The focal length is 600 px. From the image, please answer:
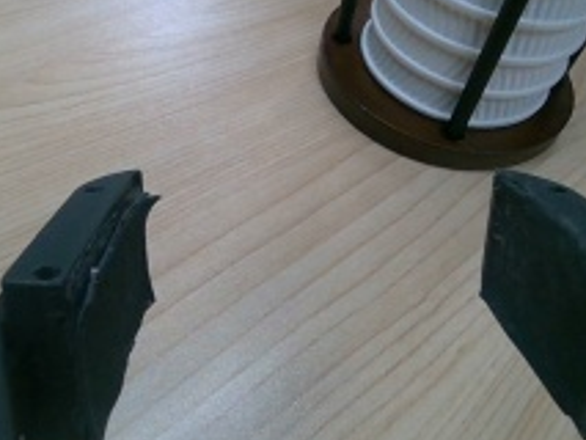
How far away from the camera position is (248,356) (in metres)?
0.173

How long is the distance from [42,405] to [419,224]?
16.0cm

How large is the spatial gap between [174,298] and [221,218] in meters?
0.033

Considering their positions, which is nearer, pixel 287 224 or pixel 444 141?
pixel 287 224

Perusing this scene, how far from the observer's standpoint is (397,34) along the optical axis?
8.60 inches

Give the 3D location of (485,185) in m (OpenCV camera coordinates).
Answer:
(0.072, -0.013, 0.228)

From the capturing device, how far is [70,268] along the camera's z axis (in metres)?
0.070

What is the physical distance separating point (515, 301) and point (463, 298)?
10.5cm

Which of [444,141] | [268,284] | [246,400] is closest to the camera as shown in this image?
[246,400]

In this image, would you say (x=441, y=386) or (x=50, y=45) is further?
(x=50, y=45)

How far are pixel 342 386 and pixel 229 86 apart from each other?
12.7 cm

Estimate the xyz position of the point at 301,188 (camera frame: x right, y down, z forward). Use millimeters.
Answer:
(3, -11, 213)

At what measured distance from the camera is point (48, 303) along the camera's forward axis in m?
0.067

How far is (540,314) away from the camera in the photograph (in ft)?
0.286

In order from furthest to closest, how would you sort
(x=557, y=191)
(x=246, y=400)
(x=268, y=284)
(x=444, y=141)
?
(x=444, y=141) → (x=268, y=284) → (x=246, y=400) → (x=557, y=191)

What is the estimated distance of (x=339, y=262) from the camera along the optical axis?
197 millimetres

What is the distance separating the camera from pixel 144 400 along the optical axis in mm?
161

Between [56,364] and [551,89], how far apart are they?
0.768ft

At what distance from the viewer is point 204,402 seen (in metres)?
0.163

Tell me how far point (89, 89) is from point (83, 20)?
45 mm

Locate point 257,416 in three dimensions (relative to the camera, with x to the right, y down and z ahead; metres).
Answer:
(-0.010, 0.052, 0.163)

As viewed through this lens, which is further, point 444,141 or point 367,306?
point 444,141

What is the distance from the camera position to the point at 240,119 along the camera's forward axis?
0.229m
